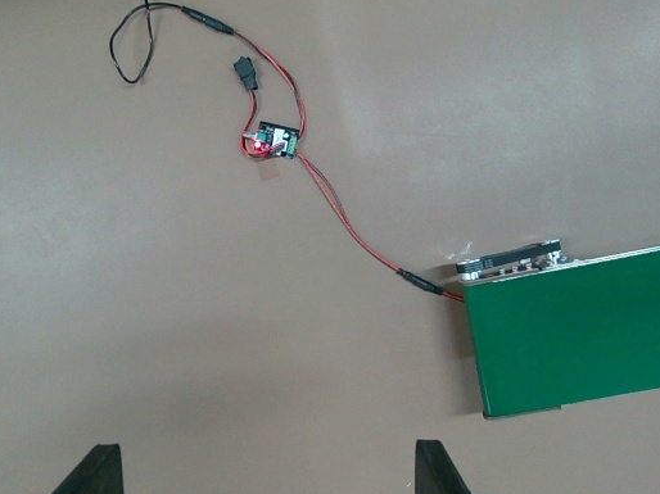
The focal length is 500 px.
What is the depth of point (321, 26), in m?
0.583
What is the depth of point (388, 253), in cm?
60.6
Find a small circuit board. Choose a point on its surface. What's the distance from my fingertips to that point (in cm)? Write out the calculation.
Where the fingertips would meet: at (272, 454), depth ≈ 16.4 cm
Small circuit board: at (277, 137), depth ≈ 59.0 cm
Ahead = object depth - fingertip depth = 59.0 - 16.4 = 42.6 cm
Right of the fingertips ≈ -2.0 cm
Down from the fingertips ≈ -21.4 cm
Total distance = √(ahead² + right² + down²) = √(42.6² + (-2.0)² + (-21.4)²) = 47.7 cm
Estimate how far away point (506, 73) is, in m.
0.575
